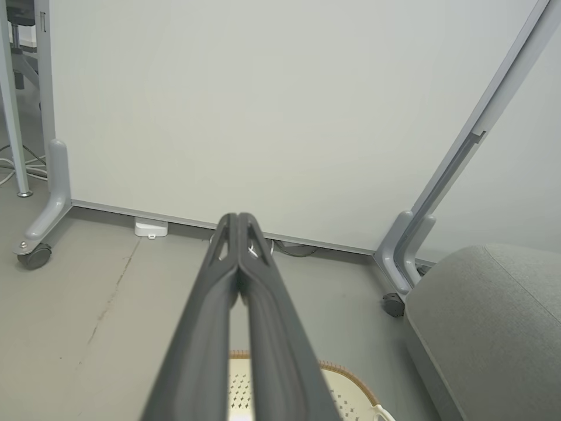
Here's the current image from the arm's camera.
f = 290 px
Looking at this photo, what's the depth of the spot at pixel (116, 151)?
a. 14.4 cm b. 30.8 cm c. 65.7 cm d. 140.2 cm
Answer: c. 65.7 cm
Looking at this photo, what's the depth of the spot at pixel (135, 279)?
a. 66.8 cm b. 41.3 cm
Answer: a. 66.8 cm
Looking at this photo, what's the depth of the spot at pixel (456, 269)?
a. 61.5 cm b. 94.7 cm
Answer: a. 61.5 cm
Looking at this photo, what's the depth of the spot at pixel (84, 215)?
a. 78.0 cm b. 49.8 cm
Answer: a. 78.0 cm
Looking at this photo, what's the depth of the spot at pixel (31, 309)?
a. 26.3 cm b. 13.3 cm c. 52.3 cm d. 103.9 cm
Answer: c. 52.3 cm
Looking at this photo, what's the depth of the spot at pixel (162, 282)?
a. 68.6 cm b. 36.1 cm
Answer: a. 68.6 cm
